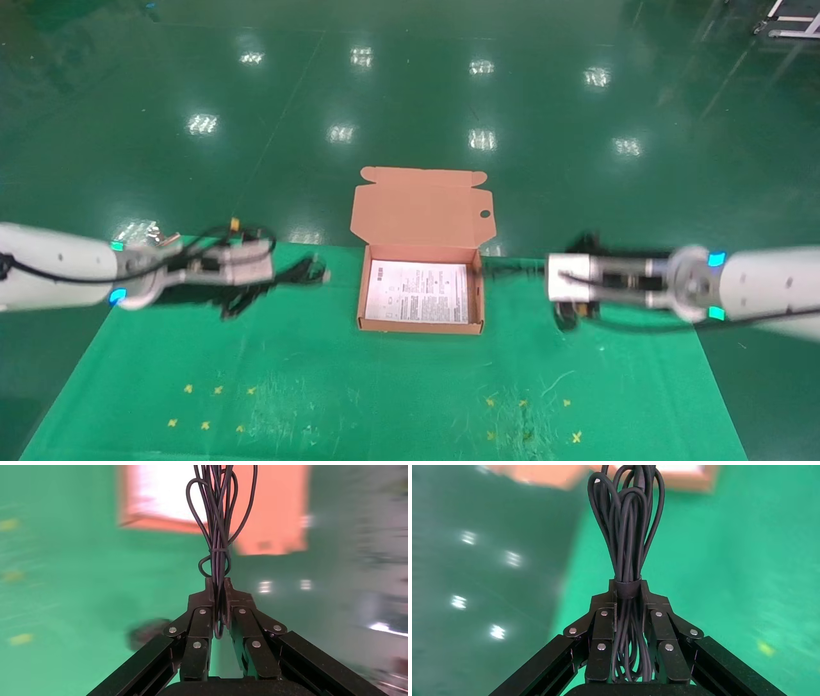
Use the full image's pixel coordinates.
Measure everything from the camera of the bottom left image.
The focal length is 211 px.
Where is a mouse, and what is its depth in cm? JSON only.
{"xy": [146, 631], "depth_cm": 36.2}
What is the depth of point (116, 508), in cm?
31.7
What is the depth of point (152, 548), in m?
0.359
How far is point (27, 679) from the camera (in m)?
0.262
